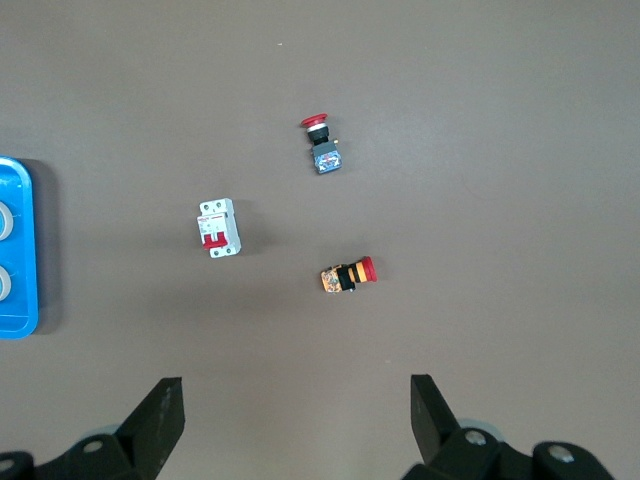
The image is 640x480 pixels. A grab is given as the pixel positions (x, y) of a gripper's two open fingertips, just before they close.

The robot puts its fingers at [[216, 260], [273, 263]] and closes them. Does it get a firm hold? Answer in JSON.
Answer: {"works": false, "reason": "slips"}

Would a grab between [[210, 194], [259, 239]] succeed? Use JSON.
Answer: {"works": false, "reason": "slips"}

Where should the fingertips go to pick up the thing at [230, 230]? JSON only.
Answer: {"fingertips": [[198, 231], [239, 224]]}

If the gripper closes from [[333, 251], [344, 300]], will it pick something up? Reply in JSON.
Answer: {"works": true}

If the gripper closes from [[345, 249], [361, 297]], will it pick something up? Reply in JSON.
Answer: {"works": true}

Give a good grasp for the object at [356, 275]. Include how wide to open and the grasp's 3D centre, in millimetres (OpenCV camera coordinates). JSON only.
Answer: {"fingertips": [[342, 256], [354, 292]], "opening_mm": 58, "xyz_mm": [39, 50, 575]}

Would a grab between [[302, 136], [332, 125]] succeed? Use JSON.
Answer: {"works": true}

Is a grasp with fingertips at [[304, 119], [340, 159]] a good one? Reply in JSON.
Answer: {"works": false, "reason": "finger_hits_object"}

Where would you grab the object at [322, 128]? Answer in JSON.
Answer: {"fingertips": [[304, 151], [343, 138]]}

